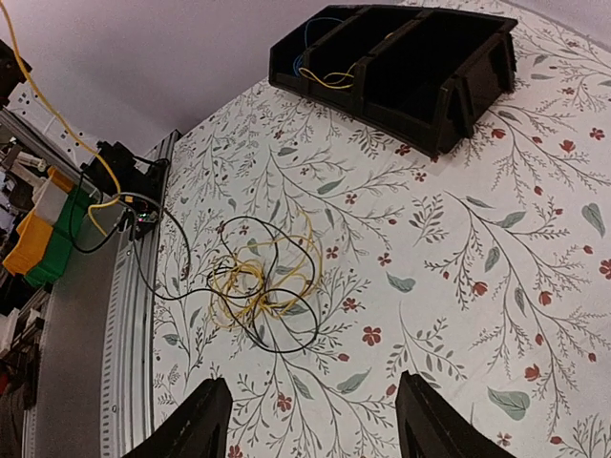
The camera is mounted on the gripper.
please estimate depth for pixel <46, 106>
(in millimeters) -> 392
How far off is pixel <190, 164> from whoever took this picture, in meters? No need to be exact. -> 0.57
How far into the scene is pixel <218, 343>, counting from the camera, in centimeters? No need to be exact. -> 32
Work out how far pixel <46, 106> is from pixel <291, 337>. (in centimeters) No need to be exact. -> 52
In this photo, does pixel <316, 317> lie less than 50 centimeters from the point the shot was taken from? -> Yes
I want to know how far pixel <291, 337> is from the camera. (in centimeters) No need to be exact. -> 29
